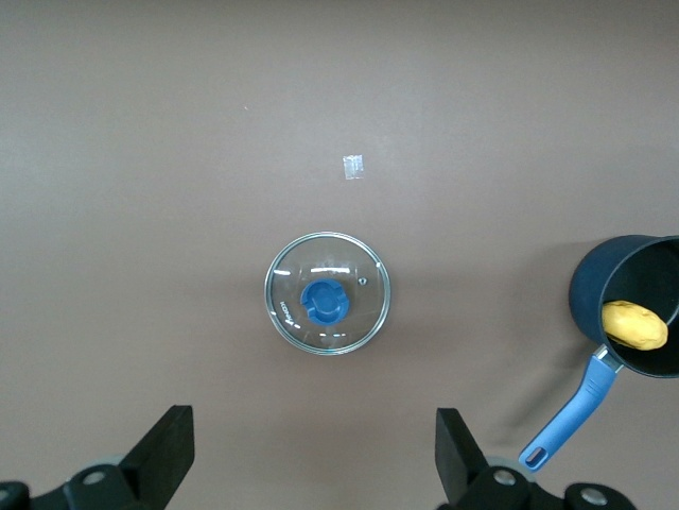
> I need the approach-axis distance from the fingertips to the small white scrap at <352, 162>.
15.4 in from the fingertips.
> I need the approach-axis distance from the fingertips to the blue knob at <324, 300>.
13.9 in from the fingertips.
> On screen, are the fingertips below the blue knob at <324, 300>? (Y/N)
Y.
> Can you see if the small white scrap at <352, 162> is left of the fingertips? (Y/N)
N
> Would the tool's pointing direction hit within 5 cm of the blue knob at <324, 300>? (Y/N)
Y
